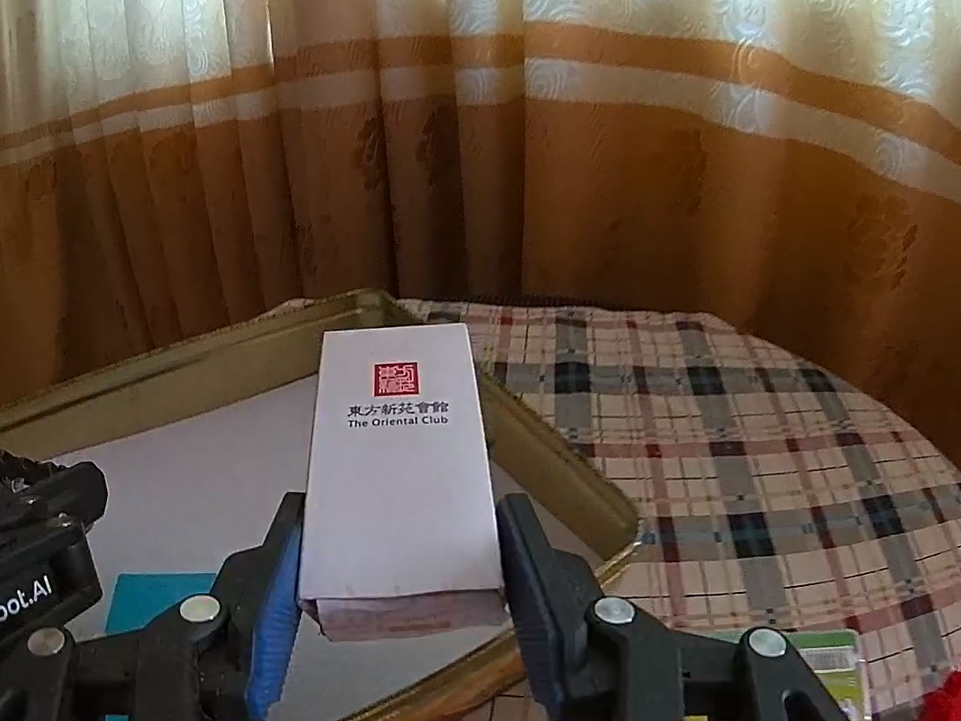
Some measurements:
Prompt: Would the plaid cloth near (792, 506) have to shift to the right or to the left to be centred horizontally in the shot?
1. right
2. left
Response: 2

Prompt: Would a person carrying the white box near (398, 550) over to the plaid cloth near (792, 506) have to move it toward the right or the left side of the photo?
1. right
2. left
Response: 1

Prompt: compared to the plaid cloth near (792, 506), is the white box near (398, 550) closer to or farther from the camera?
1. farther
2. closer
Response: 2

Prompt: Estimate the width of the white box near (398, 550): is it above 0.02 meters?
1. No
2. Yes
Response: 2

